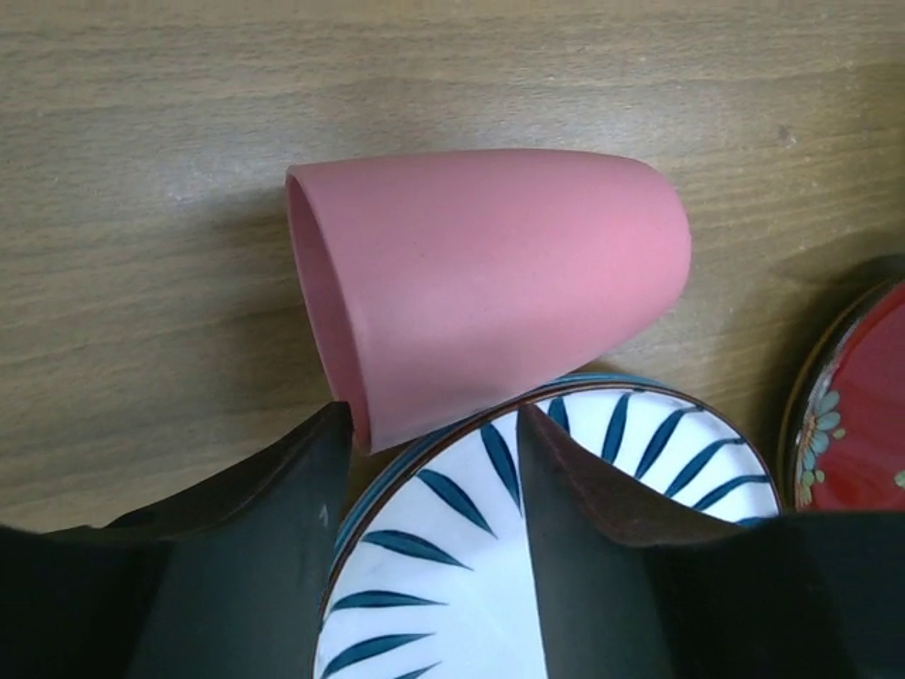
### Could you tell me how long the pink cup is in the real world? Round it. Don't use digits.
eleven centimetres

